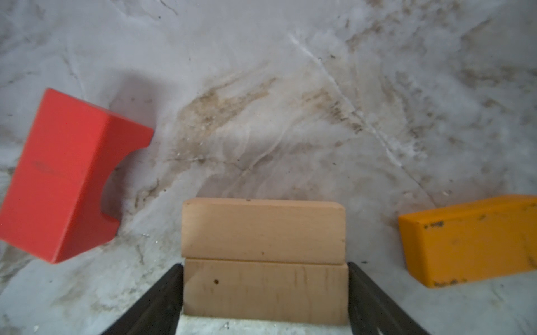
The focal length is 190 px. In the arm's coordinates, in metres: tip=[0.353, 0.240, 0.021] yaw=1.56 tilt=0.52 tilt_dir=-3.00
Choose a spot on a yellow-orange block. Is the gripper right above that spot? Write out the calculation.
Yellow-orange block: at (472, 241)
Spot straight below the gripper: (262, 273)
Gap right in the picture ~ 0.092 m
Gap up in the picture ~ 0.019 m
Picture right, in the arm's axes = (cos(yaw), sin(yaw)) = (cos(1.56), sin(1.56)) = (0.011, 1.000)
Picture up, in the arm's axes = (-sin(yaw), cos(yaw)) = (-1.000, 0.011)
Move = gap right * picture right + gap up * picture up = 0.092 * (0.011, 1.000) + 0.019 * (-1.000, 0.011) = (-0.018, 0.092) m
New position = tip + move = (0.353, 0.240) + (-0.018, 0.092) = (0.335, 0.332) m
Distance to move = sqrt((-0.018)**2 + 0.092**2) = 0.094 m
Lined up (within 0.02 m)? 0.094 >= 0.02, so no
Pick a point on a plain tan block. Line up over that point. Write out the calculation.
Plain tan block: at (230, 289)
Spot straight below the gripper: (262, 273)
Gap right in the picture ~ -0.014 m
Gap up in the picture ~ -0.002 m
Picture right, in the arm's axes = (cos(yaw), sin(yaw)) = (cos(1.56), sin(1.56)) = (0.011, 1.000)
Picture up, in the arm's axes = (-sin(yaw), cos(yaw)) = (-1.000, 0.011)
Move = gap right * picture right + gap up * picture up = -0.014 * (0.011, 1.000) + (-0.002) * (-1.000, 0.011) = (0.002, -0.014) m
New position = tip + move = (0.353, 0.240) + (0.002, -0.014) = (0.355, 0.226) m
Distance to move = sqrt(0.002**2 + (-0.014)**2) = 0.014 m
Lined up before moving (within 0.02 m)? 0.014 < 0.02, so yes
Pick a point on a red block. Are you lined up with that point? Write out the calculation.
Red block: at (81, 140)
Spot straight below the gripper: (262, 273)
Gap right in the picture ~ -0.070 m
Gap up in the picture ~ 0.058 m
Picture right, in the arm's axes = (cos(yaw), sin(yaw)) = (cos(1.56), sin(1.56)) = (0.011, 1.000)
Picture up, in the arm's axes = (-sin(yaw), cos(yaw)) = (-1.000, 0.011)
Move = gap right * picture right + gap up * picture up = -0.070 * (0.011, 1.000) + 0.058 * (-1.000, 0.011) = (-0.059, -0.069) m
New position = tip + move = (0.353, 0.240) + (-0.059, -0.069) = (0.294, 0.171) m
Distance to move = sqrt((-0.059)**2 + (-0.069)**2) = 0.091 m
Lined up (within 0.02 m)? 0.091 >= 0.02, so no
